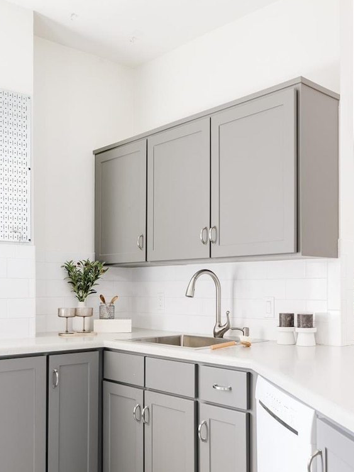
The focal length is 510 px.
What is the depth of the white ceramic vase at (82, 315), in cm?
334.0
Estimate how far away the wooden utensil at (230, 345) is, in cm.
261.5
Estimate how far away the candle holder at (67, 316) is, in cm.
321.5
